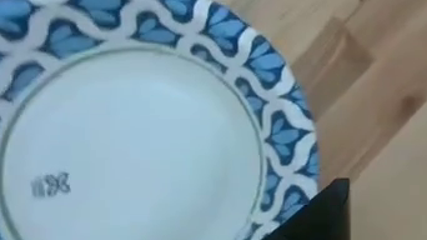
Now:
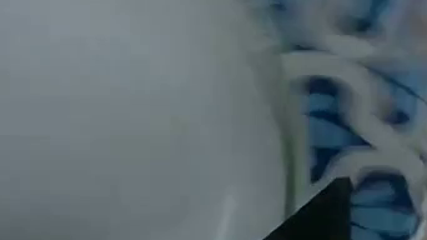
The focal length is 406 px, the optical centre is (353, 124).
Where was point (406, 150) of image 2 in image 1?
[352, 105]
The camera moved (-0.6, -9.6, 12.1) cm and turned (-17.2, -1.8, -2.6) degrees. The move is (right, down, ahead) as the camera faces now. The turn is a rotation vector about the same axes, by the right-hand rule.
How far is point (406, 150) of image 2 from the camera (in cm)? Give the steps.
Match in image 1: (352, 105)
Lens distortion: small
With the camera's turn undone = (352, 105) rotated by (17.2, 1.8, 2.6) degrees = (369, -23)
Parallax in y = -23 − 150 = -173 px
Pixels from centre = -23 − 124 = -147 px
Depth = (focal length × move down − pixels from centre × move ahead) ÷ parallax = (406 × (-9.6) − (-147) × 12.1) ÷ (-173) = (-3897.6 − (-1778.7)) ÷ (-173) = -2118.9 ÷ (-173) = 12.2 cm
